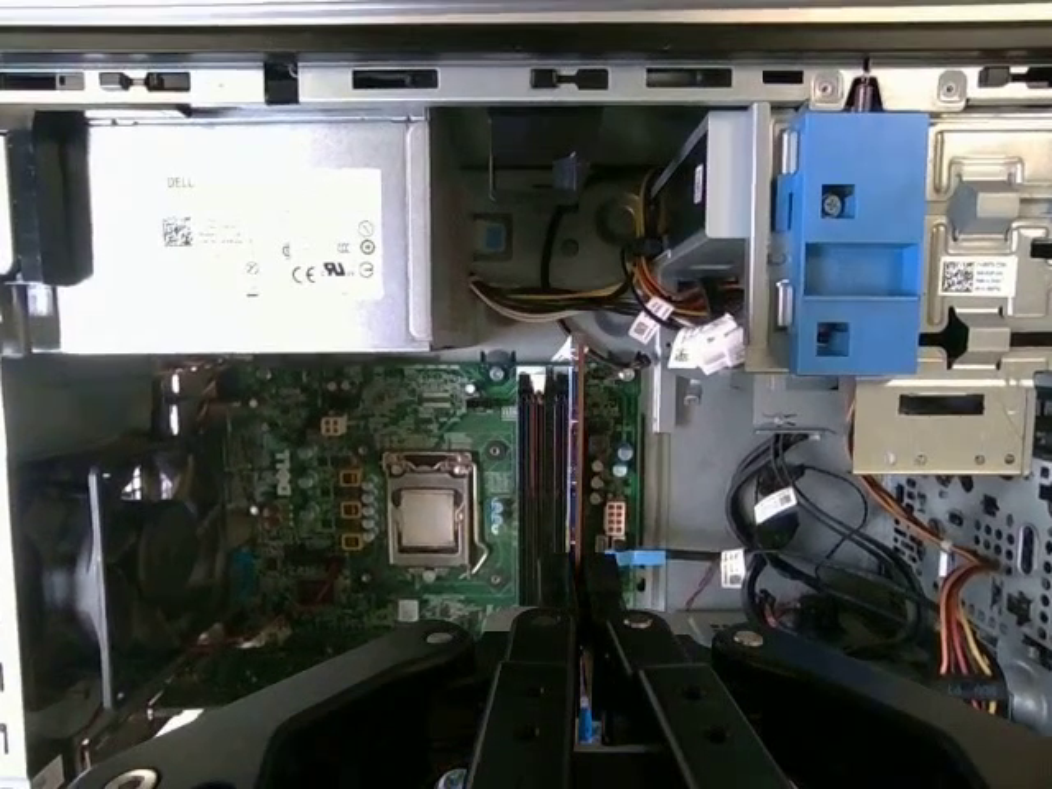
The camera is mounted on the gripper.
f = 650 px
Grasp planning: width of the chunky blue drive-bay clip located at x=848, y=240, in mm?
42 mm
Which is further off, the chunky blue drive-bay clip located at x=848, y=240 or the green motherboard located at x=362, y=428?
the green motherboard
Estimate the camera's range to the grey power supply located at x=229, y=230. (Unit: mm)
217 mm
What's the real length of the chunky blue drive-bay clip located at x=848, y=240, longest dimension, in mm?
81 mm
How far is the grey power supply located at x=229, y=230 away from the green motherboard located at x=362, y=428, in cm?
16.7 cm
